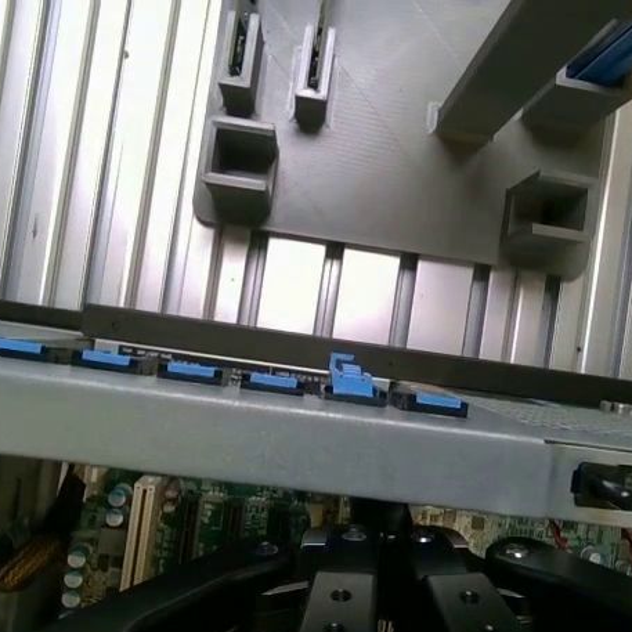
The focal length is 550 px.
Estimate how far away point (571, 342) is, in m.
0.294
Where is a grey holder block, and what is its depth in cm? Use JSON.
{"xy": [239, 83], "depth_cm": 25.0}
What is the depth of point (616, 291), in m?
0.297
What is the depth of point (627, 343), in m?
0.296
